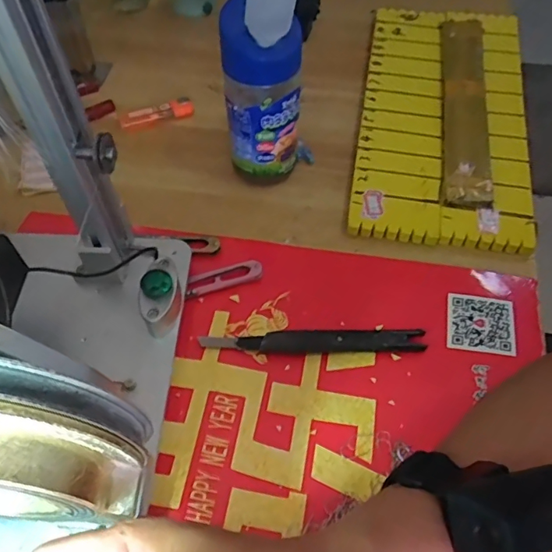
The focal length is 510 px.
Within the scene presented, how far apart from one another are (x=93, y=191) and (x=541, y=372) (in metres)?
0.308

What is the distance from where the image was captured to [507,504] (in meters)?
0.209

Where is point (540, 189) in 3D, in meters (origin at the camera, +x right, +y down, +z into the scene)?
(0.696, -0.224, 1.408)

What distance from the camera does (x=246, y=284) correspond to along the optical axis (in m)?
0.440

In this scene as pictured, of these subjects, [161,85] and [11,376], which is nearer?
[11,376]

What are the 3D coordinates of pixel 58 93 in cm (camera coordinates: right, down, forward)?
(-12.4, -10.3, 29.7)

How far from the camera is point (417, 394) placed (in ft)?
1.274

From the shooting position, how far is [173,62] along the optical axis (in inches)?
24.57

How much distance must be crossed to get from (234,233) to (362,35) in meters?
0.339

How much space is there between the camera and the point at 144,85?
62.4 centimetres

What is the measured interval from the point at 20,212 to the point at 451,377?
0.427 m

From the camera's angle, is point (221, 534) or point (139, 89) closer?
point (221, 534)

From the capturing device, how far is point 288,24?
40.3 cm

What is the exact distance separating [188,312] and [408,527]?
256 mm

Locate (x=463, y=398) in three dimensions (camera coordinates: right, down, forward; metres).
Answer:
(0.141, 0.093, 0.385)

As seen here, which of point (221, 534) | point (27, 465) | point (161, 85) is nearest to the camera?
point (27, 465)

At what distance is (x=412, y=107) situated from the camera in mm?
564

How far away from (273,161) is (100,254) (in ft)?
0.615

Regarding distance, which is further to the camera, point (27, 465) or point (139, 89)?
point (139, 89)

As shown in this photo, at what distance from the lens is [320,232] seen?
48.2cm

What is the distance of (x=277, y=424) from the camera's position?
37.3 cm

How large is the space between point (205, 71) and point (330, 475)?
46.6 cm

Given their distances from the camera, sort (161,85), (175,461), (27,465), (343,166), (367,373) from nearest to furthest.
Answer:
1. (27,465)
2. (175,461)
3. (367,373)
4. (343,166)
5. (161,85)
